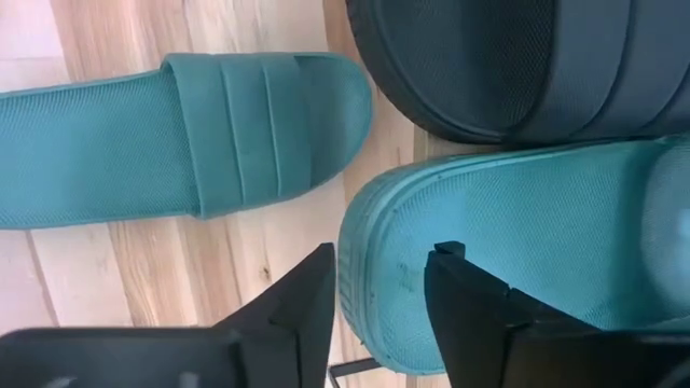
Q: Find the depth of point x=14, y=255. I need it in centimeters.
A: 23.3
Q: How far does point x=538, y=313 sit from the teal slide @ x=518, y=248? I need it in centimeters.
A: 8.1
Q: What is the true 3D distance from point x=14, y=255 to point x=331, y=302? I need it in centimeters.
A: 26.1
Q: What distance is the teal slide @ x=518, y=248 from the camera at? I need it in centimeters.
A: 13.7
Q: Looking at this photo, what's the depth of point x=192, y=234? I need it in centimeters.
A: 26.7
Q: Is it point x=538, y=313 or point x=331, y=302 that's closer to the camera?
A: point x=538, y=313
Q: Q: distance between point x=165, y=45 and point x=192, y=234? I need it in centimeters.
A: 13.7
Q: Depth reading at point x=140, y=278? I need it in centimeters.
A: 25.9
